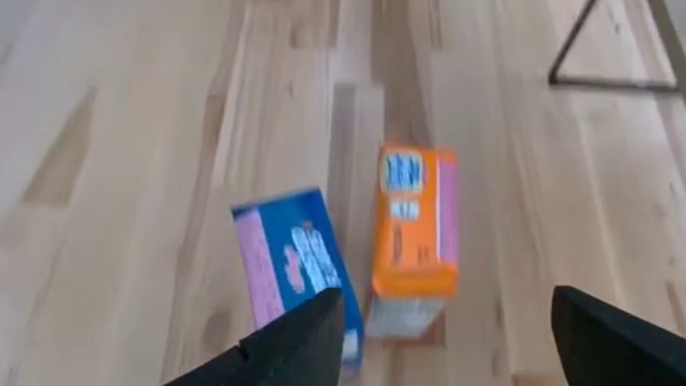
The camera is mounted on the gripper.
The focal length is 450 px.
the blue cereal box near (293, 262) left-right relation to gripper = left
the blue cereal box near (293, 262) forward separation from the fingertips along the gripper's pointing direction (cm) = 7.9
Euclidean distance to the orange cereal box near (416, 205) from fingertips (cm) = 10.5
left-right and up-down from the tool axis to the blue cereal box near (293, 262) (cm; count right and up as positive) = -6.1, -2.6
